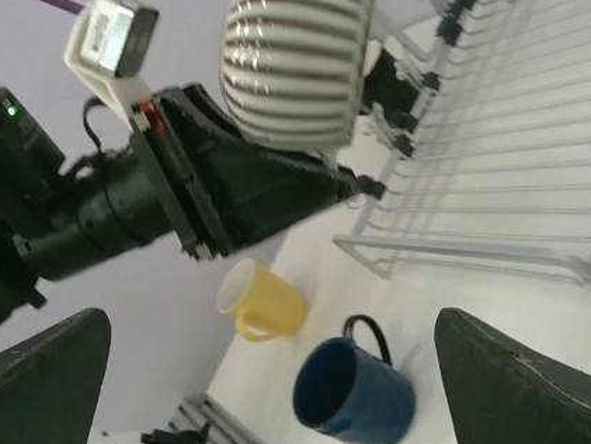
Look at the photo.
the dark blue cup offset from gripper (L/R): Right by 62 millimeters
gripper advance to level with the dark blue cup: 121 millimeters
